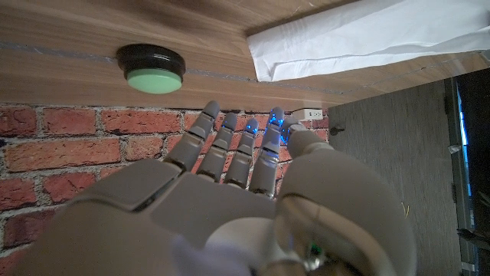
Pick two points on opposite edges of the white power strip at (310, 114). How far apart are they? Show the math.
Real span ≈ 15.0 cm
Opposite edges: (292, 114), (322, 114)
Span in the image = 322 - 292 = 30 px
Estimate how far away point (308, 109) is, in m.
0.77
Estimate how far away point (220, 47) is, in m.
0.23
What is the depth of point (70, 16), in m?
0.16
